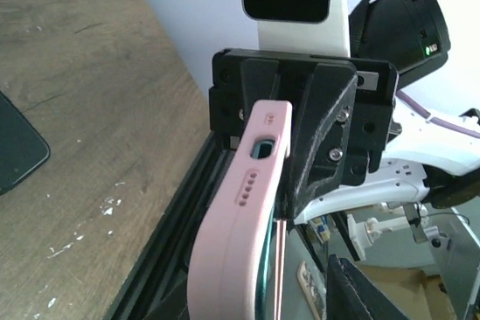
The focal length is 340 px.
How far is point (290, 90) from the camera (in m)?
0.173
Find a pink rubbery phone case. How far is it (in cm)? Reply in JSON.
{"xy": [233, 230], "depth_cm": 6.1}
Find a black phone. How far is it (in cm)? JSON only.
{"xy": [19, 150], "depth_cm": 30.5}
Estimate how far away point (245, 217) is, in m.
0.063
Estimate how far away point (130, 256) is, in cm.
39.3
